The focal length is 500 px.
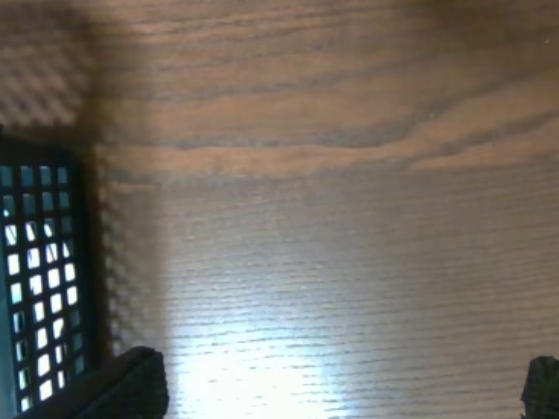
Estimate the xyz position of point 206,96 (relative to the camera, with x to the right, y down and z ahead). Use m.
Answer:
(-0.038, -0.060, 0.269)

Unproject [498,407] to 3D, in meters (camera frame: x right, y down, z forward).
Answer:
(0.119, 0.107, 0.254)

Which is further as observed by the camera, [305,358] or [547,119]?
[305,358]

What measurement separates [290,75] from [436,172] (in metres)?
0.092

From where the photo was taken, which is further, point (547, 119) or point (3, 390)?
point (547, 119)

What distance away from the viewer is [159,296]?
0.928 feet

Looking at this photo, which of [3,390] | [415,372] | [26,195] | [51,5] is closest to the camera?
[3,390]

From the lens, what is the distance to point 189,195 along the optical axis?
27.5cm

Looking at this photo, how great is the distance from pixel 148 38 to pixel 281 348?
0.593 feet

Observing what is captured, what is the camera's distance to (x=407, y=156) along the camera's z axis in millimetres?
253

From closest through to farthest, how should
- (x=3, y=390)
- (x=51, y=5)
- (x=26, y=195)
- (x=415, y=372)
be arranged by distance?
1. (x=3, y=390)
2. (x=26, y=195)
3. (x=415, y=372)
4. (x=51, y=5)

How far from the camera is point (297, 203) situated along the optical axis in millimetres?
265

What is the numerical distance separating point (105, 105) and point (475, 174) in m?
0.201

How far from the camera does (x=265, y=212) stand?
268 millimetres

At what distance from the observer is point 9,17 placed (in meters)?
0.286

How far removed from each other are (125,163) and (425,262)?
17.0cm

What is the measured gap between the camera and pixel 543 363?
8.4 centimetres

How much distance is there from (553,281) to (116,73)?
0.258 meters

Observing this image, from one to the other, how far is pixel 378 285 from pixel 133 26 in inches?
7.48

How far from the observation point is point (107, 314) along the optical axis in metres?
0.289

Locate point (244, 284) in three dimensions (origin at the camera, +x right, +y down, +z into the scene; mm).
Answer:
(-18, 41, 274)

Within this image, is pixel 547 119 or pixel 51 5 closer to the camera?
pixel 547 119

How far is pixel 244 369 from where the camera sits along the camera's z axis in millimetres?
277
